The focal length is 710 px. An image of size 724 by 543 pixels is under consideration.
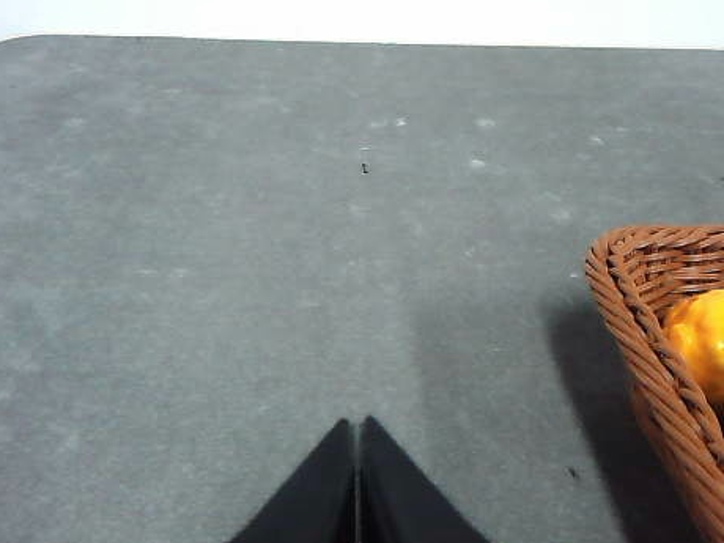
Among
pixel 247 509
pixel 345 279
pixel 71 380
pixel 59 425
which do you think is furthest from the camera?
pixel 345 279

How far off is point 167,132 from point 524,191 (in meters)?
0.257

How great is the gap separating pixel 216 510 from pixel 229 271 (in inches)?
5.90

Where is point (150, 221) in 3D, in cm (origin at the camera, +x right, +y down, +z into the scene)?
(-12.2, -2.9, 41.5)

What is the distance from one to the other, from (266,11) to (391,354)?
487 millimetres

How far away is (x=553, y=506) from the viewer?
10.20 inches

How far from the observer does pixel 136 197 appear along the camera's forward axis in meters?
0.438

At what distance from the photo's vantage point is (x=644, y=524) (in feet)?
0.831

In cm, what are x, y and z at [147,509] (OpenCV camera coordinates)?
(-7.5, 8.3, 25.2)

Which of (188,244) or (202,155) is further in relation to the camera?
(202,155)

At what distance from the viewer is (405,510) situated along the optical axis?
0.093 meters

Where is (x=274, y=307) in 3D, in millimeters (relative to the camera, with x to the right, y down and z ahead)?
(-43, 18, 351)

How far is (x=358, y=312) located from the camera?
350mm

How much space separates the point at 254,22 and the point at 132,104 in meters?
0.195

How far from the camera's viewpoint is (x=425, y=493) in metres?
0.099

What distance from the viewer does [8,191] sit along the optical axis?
0.438 m

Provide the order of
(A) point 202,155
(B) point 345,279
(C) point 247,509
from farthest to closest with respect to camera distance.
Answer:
(A) point 202,155 > (B) point 345,279 > (C) point 247,509

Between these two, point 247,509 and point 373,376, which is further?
point 373,376

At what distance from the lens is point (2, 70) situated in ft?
2.058

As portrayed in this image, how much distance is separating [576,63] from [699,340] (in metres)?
0.490

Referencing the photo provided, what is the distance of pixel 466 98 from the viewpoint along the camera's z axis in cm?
59.8

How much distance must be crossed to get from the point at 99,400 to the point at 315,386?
0.088m

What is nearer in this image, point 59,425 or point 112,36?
point 59,425
